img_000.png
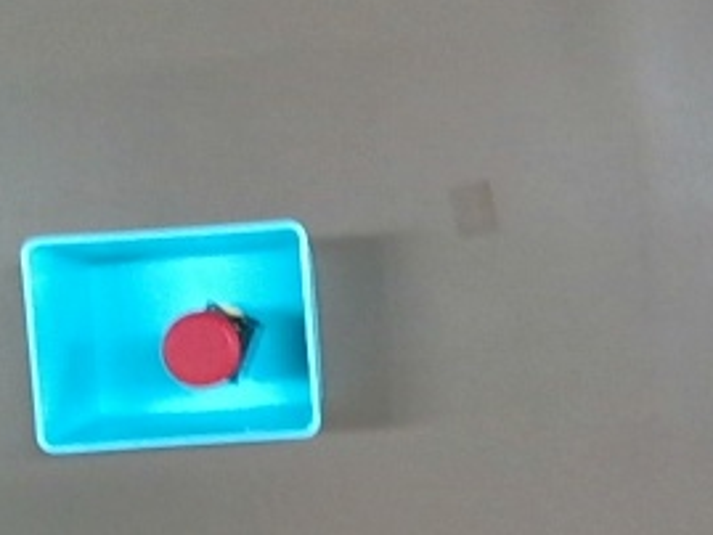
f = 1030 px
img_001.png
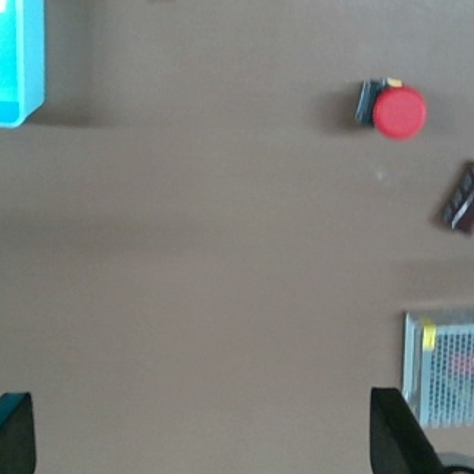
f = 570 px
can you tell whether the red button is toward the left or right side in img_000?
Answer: left
